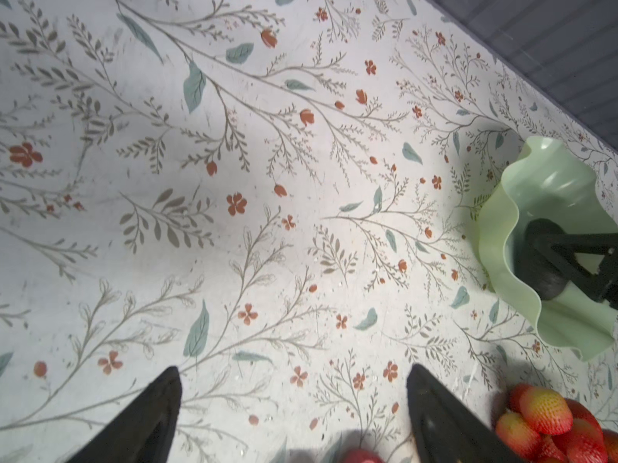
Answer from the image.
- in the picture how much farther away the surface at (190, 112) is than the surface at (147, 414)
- 12.4 cm
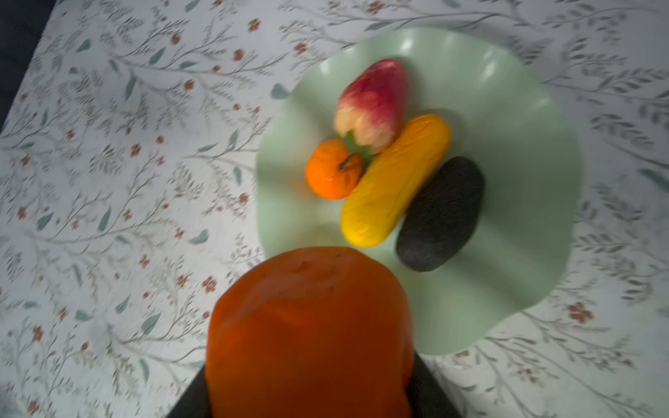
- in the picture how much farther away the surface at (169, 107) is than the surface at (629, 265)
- 11.2 cm
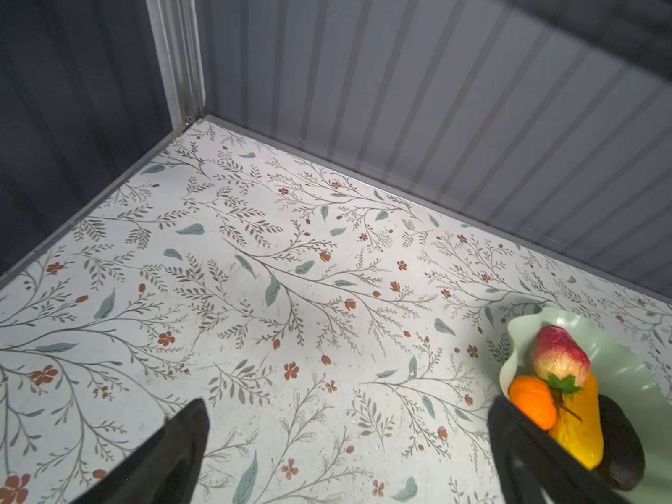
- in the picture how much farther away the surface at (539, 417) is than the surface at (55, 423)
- 5.5 cm
